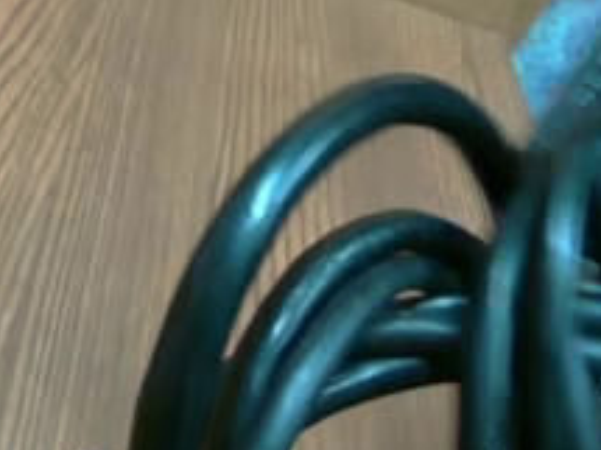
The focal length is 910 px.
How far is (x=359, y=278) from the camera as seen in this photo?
3.47 inches

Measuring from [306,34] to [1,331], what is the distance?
390 mm

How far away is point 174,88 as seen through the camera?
607 millimetres

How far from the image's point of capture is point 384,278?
0.089 m

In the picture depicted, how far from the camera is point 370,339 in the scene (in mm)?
88

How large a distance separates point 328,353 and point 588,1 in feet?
2.714

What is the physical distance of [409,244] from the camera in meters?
0.091

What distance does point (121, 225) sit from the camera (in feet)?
1.639

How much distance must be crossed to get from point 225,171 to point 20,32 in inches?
6.63

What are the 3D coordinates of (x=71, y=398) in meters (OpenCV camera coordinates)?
(-0.106, 0.079, 0.410)

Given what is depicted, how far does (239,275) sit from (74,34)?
560 millimetres

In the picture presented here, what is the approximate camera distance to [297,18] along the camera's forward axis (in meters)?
0.735

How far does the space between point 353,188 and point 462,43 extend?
0.274 metres

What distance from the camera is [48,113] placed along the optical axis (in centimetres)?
53.8

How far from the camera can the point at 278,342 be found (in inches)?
3.24

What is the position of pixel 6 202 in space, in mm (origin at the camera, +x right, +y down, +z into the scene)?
(-158, -12, 475)

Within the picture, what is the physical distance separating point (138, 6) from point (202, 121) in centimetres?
12.8

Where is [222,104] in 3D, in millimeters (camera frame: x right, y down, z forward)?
(-55, -82, 615)
